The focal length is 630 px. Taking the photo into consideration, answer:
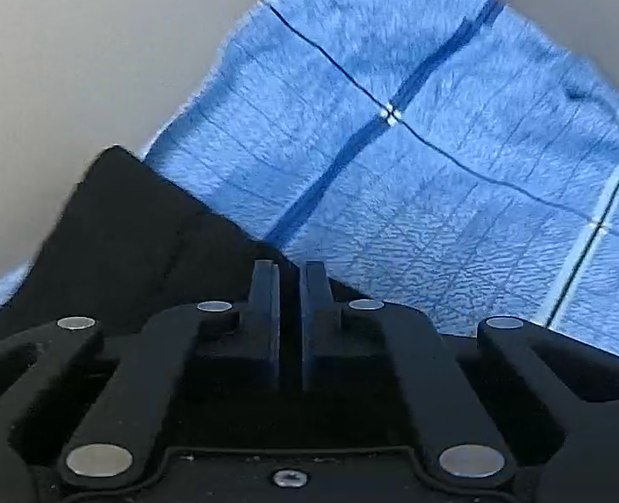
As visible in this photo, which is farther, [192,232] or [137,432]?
[192,232]

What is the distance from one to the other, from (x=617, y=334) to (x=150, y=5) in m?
0.235

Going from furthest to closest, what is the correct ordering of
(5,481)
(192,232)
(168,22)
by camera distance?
(168,22), (192,232), (5,481)

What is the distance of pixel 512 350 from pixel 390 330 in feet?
0.063

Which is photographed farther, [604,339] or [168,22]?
[168,22]

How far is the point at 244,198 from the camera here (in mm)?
254

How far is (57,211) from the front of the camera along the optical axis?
0.798 feet

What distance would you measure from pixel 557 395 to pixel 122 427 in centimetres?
5.3

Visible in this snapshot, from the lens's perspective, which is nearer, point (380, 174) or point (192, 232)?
point (192, 232)

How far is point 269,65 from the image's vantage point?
269 mm

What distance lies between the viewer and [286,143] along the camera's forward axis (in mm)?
268

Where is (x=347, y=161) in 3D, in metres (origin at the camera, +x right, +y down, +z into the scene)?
(0.016, -0.038, 0.265)

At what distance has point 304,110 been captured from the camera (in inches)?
10.73

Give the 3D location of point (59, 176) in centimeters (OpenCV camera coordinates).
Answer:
(-10.1, -2.8, 24.2)

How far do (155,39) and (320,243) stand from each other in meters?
0.115

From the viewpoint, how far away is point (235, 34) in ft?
0.861

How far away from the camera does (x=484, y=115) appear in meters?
0.272

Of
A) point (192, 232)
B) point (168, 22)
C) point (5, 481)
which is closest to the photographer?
point (5, 481)

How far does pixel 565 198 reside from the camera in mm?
257

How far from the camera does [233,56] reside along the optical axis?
0.264 meters

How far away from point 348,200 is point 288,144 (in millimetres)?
38

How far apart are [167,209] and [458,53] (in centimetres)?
15.3

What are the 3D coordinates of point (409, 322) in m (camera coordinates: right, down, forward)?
(0.016, 0.012, 0.102)
